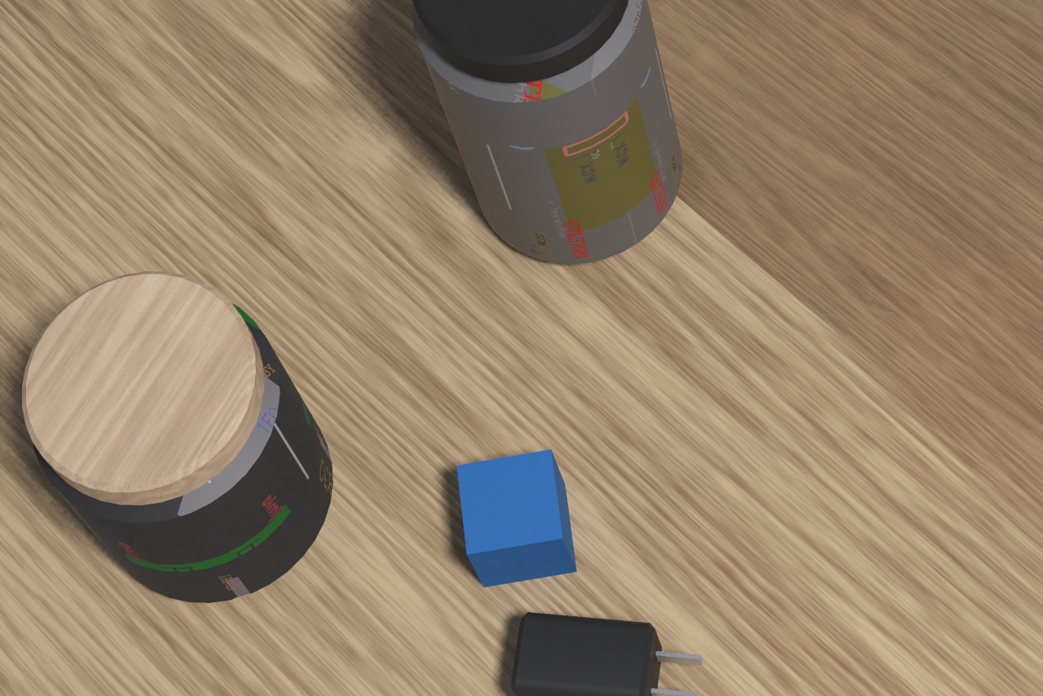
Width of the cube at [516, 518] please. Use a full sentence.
In reality, the cube at [516, 518] is 3.6 centimeters wide.
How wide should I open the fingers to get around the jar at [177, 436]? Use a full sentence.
The physical width of the jar at [177, 436] comes out to 8.1 centimeters.
